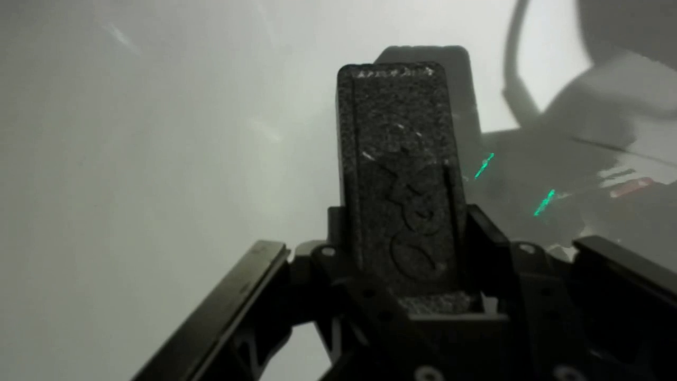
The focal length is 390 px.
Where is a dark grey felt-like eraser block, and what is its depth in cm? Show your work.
Pixel: (400, 173)
Edges: (342, 183), (460, 176)
Span in the image = sqrt((460 - 342)**2 + (183 - 176)**2) = 118 px
Real span ~ 4.8 cm
Depth = focal length * real span / span in the image = 390 * 4.8 / 118 = 15.9 cm
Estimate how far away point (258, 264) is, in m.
0.113
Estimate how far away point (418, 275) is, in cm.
14.2
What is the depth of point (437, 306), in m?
0.140
